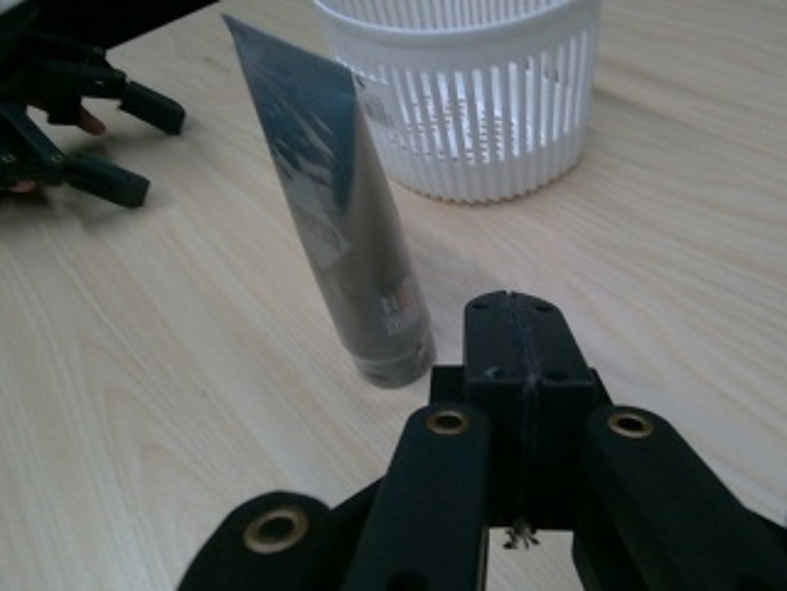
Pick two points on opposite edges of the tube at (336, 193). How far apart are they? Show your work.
True size: about 3.1 cm
Endpoints: (291, 209), (384, 177)
Size in the image = sqrt((384 - 291)^2 + (209 - 177)^2) = 98 px
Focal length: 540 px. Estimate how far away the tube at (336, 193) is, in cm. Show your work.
Distance = focal length * true size / size in the image = 540 * 3.1 / 98 = 17.1 cm
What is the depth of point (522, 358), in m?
0.084
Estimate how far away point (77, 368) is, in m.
0.265
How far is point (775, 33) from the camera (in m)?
0.381
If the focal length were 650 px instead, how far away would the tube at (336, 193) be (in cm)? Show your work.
Distance = focal length * true size / size in the image = 650 * 3.1 / 98 = 20.6 cm
